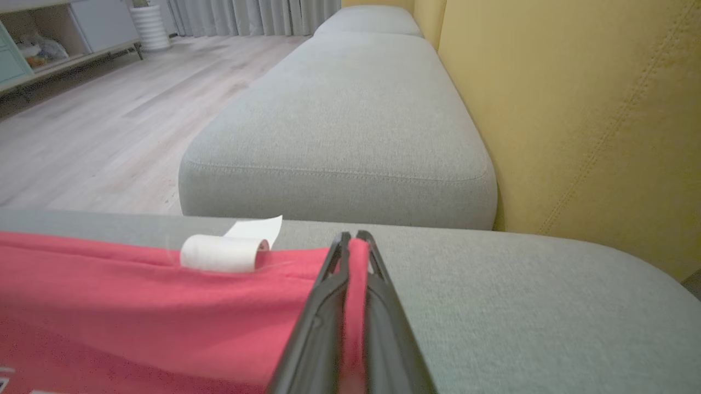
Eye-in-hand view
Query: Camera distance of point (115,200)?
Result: It's roughly 89.0 cm from the lens.
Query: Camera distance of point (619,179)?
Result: It's roughly 30.0 cm from the lens.
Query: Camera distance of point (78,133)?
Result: It's roughly 126.8 cm from the lens.
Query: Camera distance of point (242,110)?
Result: It's roughly 52.9 cm from the lens.
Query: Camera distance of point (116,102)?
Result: It's roughly 155.3 cm from the lens.
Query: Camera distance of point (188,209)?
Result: It's roughly 47.2 cm from the lens.
